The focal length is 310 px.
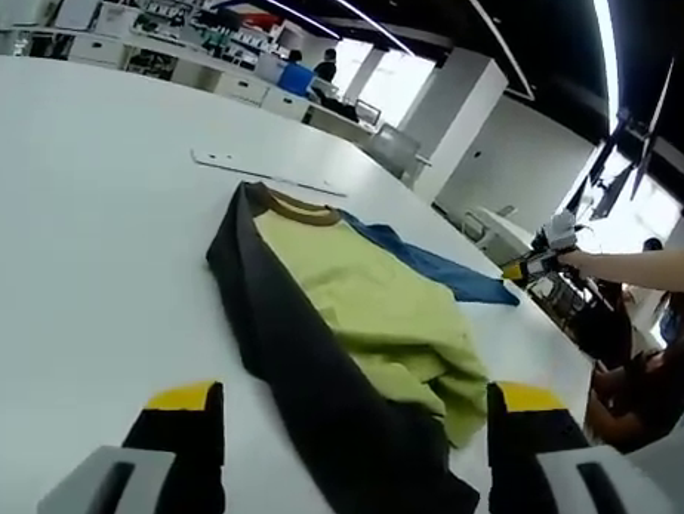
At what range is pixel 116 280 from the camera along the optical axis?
0.575ft

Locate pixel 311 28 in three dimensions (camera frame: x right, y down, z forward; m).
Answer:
(-0.700, -4.905, 5.400)

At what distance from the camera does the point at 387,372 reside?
19.4 cm

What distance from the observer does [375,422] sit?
0.156m

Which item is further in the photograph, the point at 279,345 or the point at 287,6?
the point at 287,6

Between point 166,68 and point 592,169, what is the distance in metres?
4.903

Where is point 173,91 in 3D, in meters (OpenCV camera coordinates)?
(-0.455, -0.441, 0.662)

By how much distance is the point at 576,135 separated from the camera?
349.2 centimetres

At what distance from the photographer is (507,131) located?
4266mm

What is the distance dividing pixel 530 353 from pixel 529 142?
16.068ft

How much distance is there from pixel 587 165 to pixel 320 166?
478.4 cm

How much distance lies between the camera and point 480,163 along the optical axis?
4.616 m

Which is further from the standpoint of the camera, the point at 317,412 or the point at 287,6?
the point at 287,6

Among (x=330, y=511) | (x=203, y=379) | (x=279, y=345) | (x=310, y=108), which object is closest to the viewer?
(x=330, y=511)

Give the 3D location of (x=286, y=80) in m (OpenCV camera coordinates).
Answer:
(-0.482, -1.490, 2.320)

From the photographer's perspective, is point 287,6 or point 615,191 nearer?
point 615,191

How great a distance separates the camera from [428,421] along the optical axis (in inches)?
6.55

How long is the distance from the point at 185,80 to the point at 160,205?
4.351 meters

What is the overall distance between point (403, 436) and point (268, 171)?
44.0 cm

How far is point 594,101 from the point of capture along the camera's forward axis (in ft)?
8.558

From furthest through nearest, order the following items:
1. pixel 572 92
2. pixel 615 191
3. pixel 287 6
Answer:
1. pixel 287 6
2. pixel 572 92
3. pixel 615 191

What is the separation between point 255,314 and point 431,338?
0.123m

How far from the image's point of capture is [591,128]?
3250 mm
